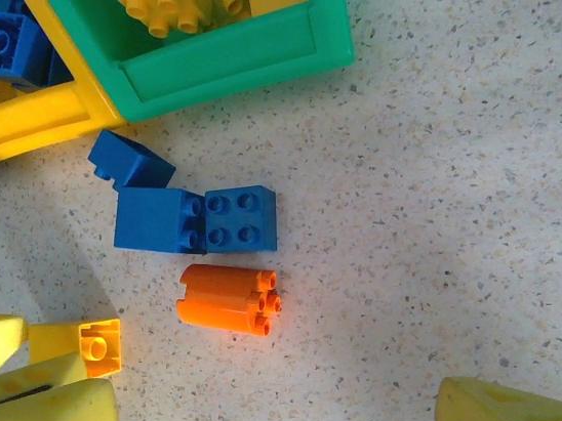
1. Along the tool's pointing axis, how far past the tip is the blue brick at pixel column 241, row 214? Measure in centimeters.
Looks like 11.7 cm.
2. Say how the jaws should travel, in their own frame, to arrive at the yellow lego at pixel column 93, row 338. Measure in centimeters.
Move 10.0 cm left, 7.1 cm down and 11.0 cm forward.
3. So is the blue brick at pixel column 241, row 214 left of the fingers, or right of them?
Confirmed: left.
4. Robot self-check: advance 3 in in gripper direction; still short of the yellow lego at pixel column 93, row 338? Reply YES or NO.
YES.
